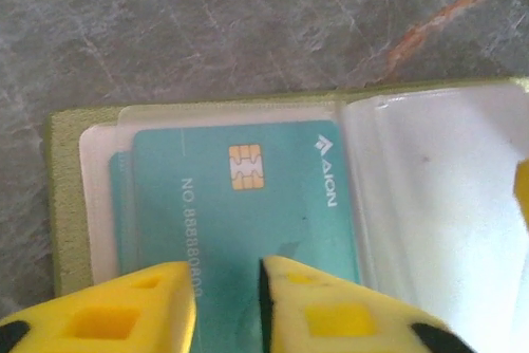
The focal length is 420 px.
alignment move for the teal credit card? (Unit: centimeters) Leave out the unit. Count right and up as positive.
0.5, 1.0
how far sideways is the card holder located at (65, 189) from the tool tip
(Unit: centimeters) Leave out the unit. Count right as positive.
-3.6
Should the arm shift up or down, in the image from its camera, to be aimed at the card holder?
up
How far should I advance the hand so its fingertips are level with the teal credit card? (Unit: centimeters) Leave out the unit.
1.2
